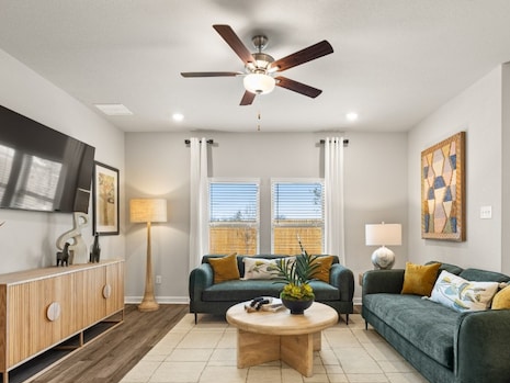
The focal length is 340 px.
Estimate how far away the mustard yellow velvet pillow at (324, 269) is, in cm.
464.5
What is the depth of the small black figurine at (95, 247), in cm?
402.7
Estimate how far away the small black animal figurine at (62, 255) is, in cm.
354.9
